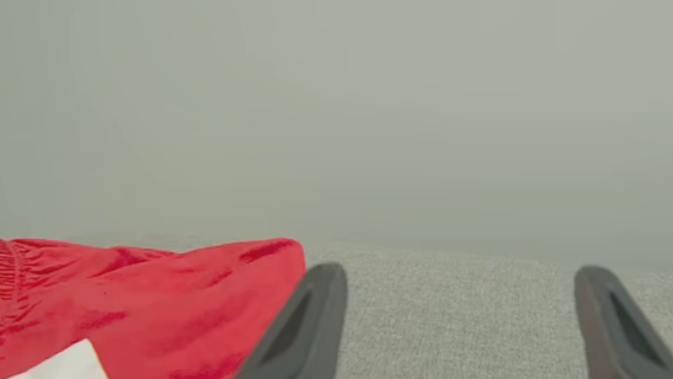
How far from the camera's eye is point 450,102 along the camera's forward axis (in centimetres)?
65.4

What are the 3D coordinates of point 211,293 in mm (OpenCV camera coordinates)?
(-57, 50, 300)

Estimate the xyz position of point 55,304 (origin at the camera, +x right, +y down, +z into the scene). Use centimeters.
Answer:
(-12.3, 5.3, 29.9)

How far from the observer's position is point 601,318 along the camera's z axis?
8.4 cm

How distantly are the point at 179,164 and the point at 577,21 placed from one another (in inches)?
19.30

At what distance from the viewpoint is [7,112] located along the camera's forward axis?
83.4 cm

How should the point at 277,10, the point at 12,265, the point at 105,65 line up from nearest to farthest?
the point at 12,265 < the point at 277,10 < the point at 105,65

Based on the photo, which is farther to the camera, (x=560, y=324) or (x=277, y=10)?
(x=277, y=10)

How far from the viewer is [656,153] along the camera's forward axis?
0.599m

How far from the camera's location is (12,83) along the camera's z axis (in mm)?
816

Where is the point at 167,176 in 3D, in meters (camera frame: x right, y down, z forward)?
(-0.198, -0.012, 0.801)

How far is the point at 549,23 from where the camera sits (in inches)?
23.29

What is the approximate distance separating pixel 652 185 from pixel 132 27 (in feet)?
1.960

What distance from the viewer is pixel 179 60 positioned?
73.6 cm

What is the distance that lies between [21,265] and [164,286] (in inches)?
4.78

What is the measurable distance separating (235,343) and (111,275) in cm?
11.7

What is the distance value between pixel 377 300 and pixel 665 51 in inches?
16.63

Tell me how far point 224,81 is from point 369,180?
192mm

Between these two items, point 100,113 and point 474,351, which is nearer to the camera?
point 474,351

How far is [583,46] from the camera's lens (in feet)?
1.928

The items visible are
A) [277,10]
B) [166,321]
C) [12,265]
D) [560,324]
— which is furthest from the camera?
[277,10]

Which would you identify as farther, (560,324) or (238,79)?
(238,79)

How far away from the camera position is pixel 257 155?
2.467 ft
